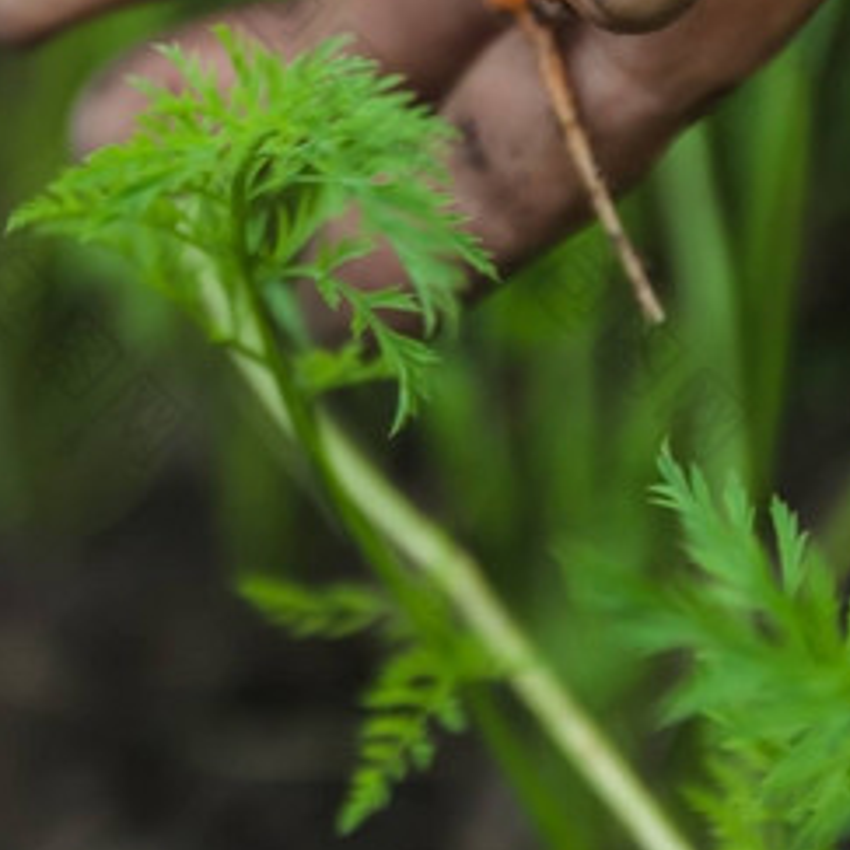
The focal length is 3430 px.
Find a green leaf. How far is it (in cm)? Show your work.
Position in the image: (400, 729)
Edge pixels: (344, 834), (435, 655)
Apparent span = sqrt((435 - 344)^2 + (834 - 655)^2) = 201 px
Real span: about 2.4 cm
Depth = focal length * real span / apparent span = 3430 * 2.4 / 201 = 41.0 cm
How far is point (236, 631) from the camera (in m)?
0.605
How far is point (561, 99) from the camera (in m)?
0.448
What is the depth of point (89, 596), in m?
0.615
